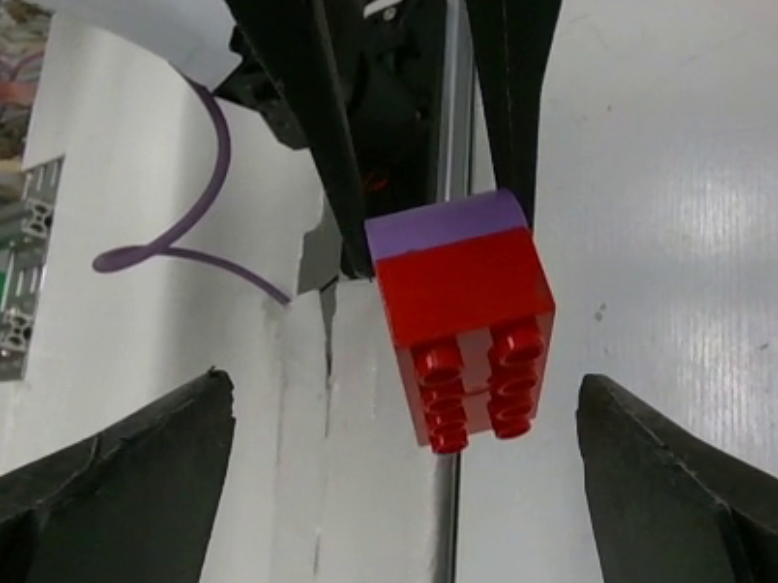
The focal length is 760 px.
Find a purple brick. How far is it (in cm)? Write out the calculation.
Position in the image: (449, 221)
Endpoints: (368, 241), (519, 205)
Span in the image = sqrt((519 - 368)^2 + (241 - 205)^2) = 155 px
Physical span ≈ 3.1 cm
Distance = focal length * physical span / span in the image = 760 * 3.1 / 155 = 15.2 cm
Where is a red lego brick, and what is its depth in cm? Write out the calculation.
Position in the image: (473, 308)
Endpoints: (399, 360), (549, 324)
Span in the image = sqrt((549 - 399)^2 + (360 - 324)^2) = 154 px
Physical span ≈ 2.9 cm
Distance = focal length * physical span / span in the image = 760 * 2.9 / 154 = 14.3 cm
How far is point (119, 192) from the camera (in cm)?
72.8
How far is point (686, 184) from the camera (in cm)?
38.8
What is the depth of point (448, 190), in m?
0.47
